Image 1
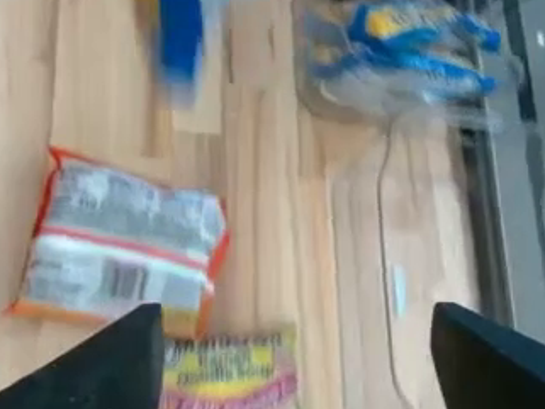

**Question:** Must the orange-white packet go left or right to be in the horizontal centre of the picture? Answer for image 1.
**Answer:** right

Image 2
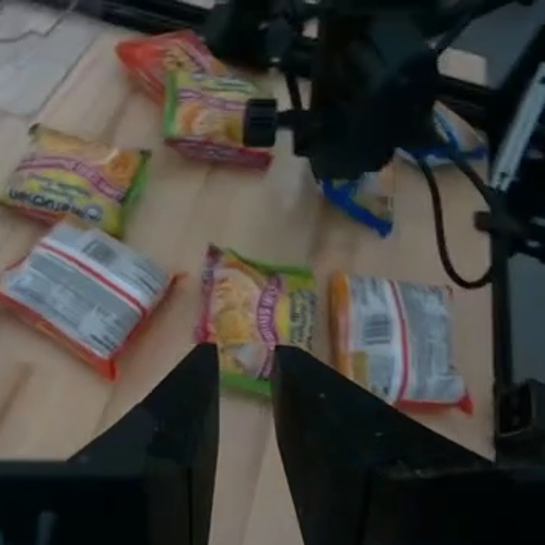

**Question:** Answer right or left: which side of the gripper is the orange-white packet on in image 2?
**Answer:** left

